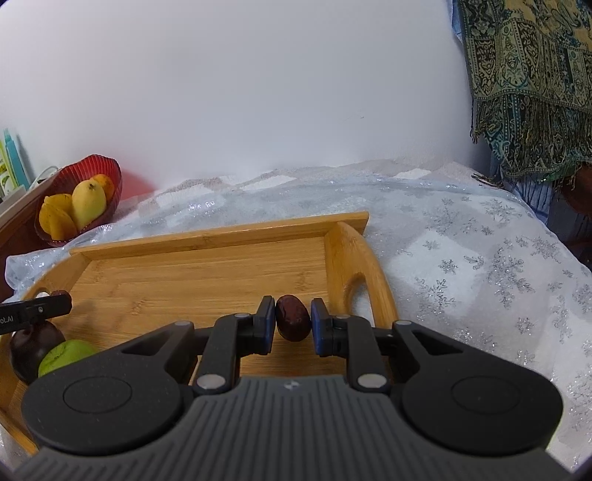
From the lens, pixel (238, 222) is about 0.332 m away.
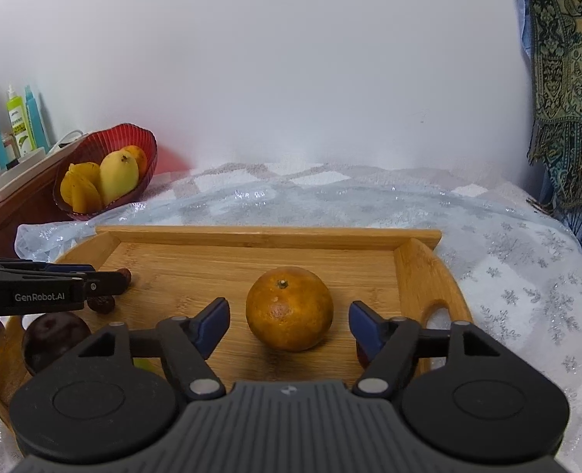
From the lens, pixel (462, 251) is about 0.251 m away.
